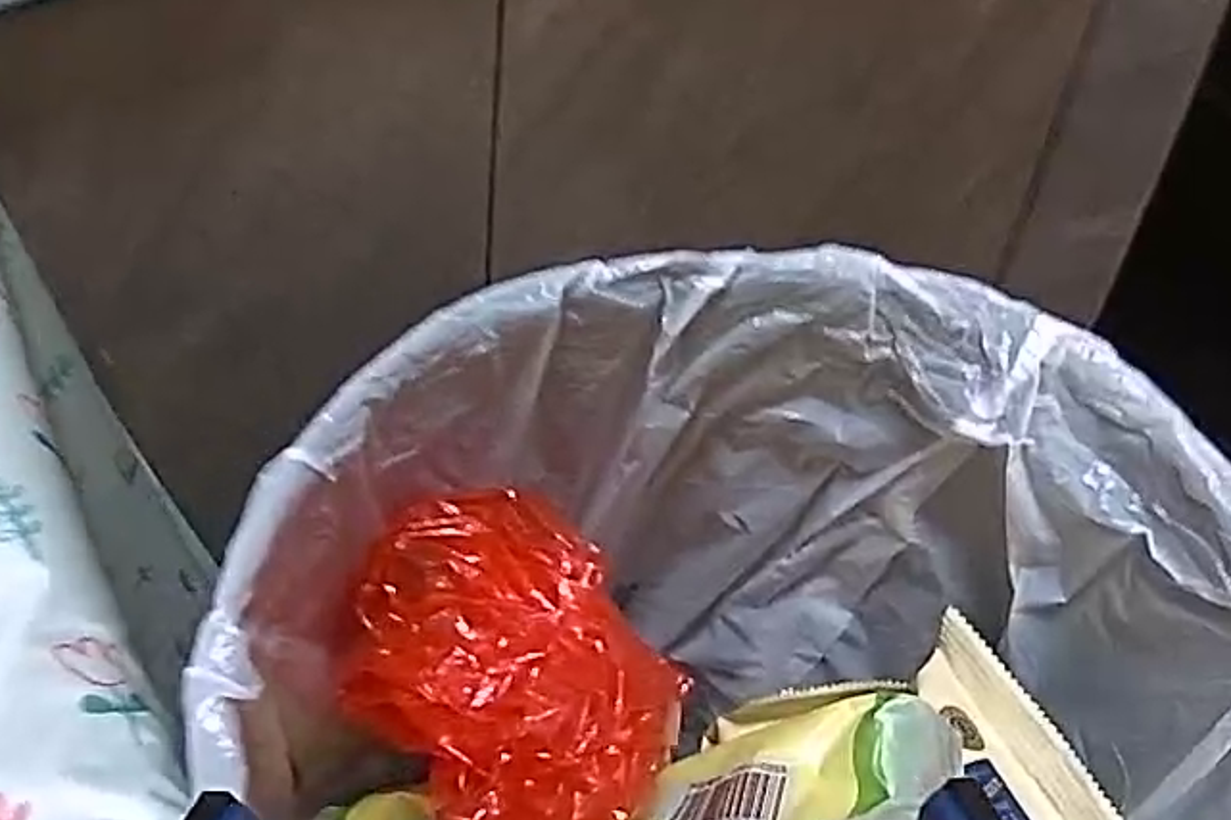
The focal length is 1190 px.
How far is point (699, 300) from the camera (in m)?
0.28
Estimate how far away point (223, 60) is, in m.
0.44
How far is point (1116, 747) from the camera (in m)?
0.30
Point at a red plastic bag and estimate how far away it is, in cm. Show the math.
Position in the image: (498, 657)
Edges: (392, 742), (617, 607)
Size in the image = √((617 - 392)² + (742 - 607)²) = 262 px
True size ≈ 5.7 cm
Distance = focal length · true size / size in the image = 1190 · 5.7 / 262 = 25.9 cm
